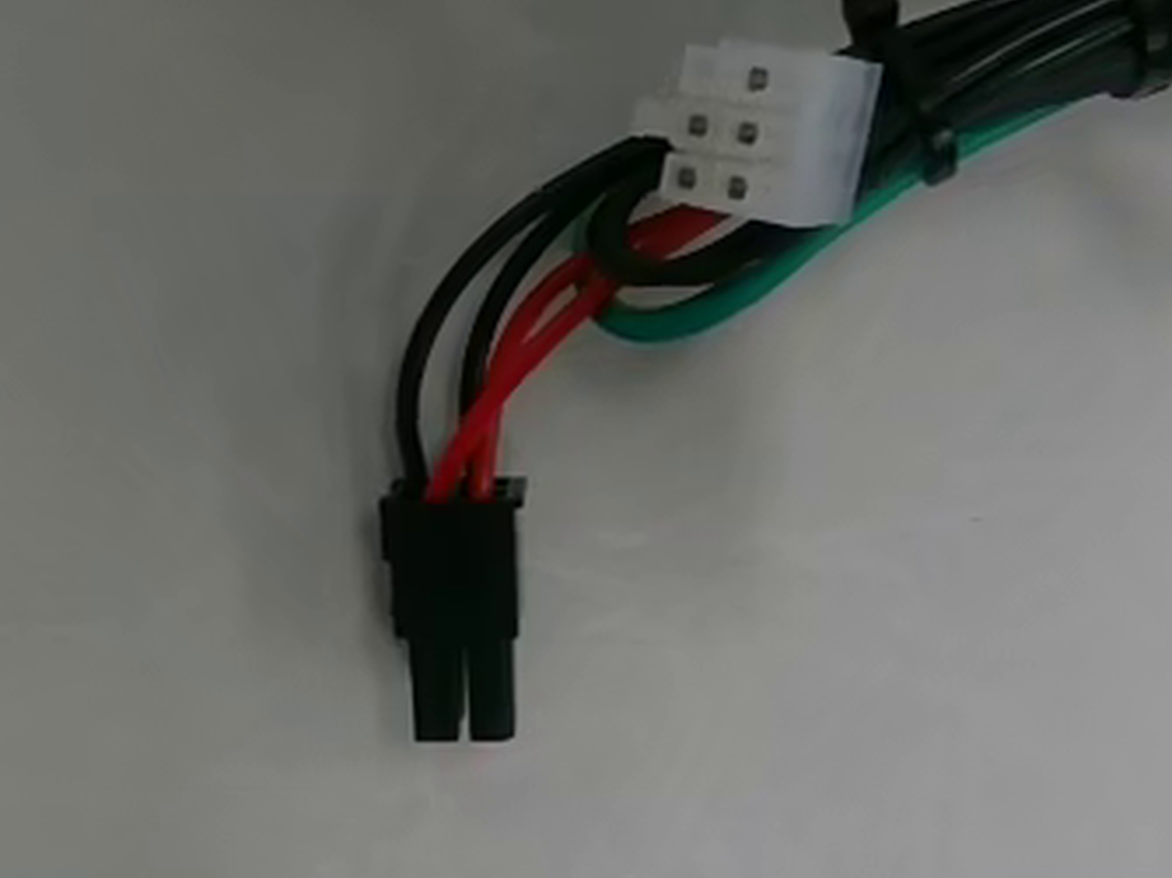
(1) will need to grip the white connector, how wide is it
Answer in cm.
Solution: It measures about 1.3 cm.
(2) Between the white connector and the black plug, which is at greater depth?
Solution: I think the black plug.
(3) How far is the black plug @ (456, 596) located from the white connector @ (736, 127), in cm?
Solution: It's about 5.5 cm.
